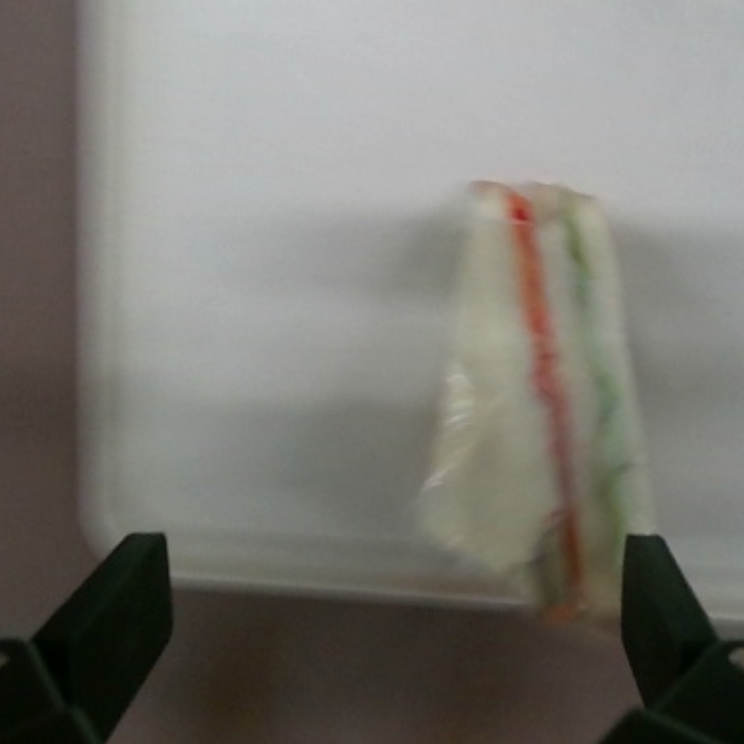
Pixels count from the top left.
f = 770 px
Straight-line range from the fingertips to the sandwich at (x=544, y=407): 10.4 centimetres.
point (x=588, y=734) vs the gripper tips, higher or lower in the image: Lower.
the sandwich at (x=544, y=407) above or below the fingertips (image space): Above.
